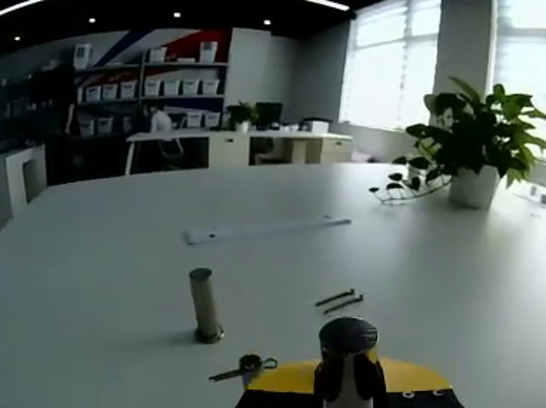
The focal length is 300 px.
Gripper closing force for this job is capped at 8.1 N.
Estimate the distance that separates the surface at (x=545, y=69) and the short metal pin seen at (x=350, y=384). Around 107 inches
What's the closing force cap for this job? 8.1 N
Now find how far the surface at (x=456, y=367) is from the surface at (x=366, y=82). Around 166 inches
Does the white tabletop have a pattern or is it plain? The tabletop is plain white with no visible pattern.
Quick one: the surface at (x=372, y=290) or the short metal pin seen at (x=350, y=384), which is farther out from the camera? The surface at (x=372, y=290)
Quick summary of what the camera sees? A white table in an office-like room with a metal cylinder, a few small metal parts, a long thin pale strip and a leafy potted plant, with shelves of bins and a desk behind.
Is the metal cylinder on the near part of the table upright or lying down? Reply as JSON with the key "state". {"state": "upright"}
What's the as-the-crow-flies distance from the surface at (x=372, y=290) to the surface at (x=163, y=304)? Around 9 inches
